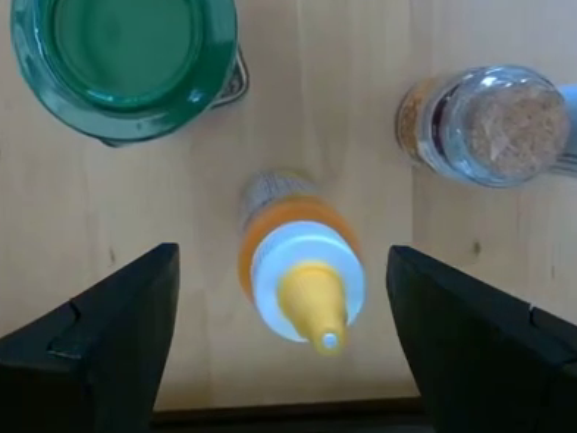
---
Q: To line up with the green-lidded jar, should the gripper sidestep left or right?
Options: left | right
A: left
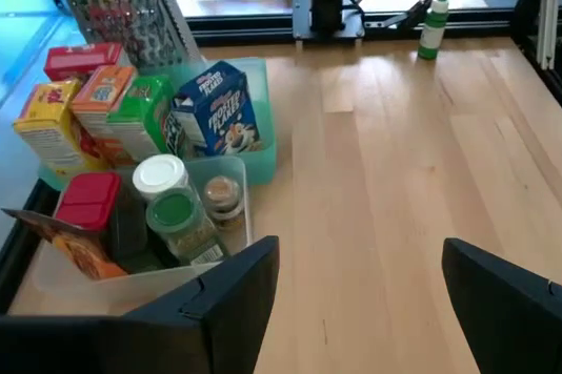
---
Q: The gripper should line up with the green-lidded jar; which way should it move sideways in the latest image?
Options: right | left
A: left
